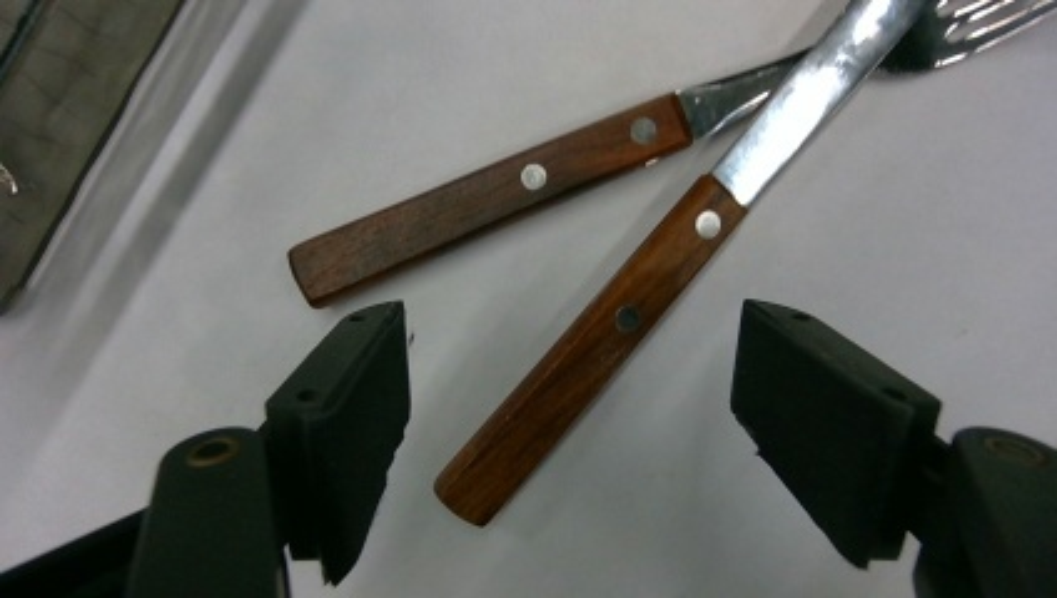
What would you say the width of the knife handle seen at column 529, row 422 is? (in centimeters)
To grasp the knife handle seen at column 529, row 422, the gripper must open about 1.5 cm.
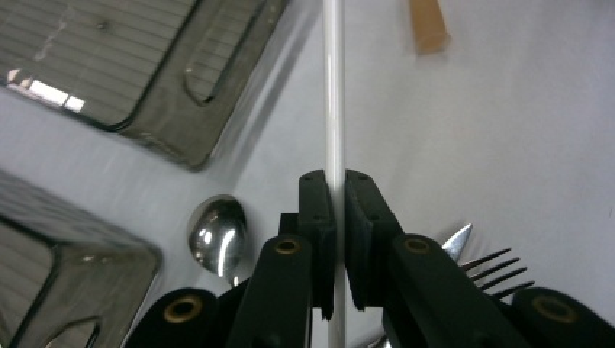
What would you say the width of the spoon seen at column 216, row 225 is? (in centimeters)
To grasp the spoon seen at column 216, row 225, the gripper must open about 3.3 cm.
